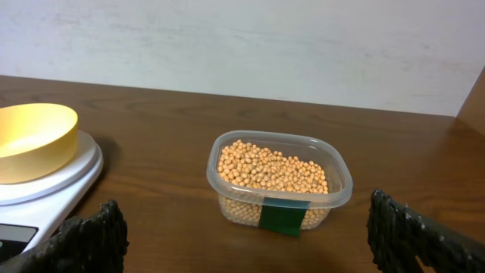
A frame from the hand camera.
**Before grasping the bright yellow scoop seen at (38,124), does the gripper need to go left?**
yes

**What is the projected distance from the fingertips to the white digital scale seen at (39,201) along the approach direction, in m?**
approximately 0.140m

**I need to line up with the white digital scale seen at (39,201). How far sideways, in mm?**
222mm left

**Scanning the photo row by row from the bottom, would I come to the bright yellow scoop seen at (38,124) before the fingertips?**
no

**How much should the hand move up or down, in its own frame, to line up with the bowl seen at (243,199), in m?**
0.087m down

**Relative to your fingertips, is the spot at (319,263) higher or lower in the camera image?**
lower

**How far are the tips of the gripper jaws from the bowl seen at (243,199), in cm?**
approximately 14.9cm

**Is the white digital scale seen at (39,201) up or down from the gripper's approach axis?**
down

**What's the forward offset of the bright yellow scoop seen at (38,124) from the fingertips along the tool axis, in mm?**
approximately 229mm

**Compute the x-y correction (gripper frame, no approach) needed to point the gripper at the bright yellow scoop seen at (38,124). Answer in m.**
0.272m left, 0.052m down

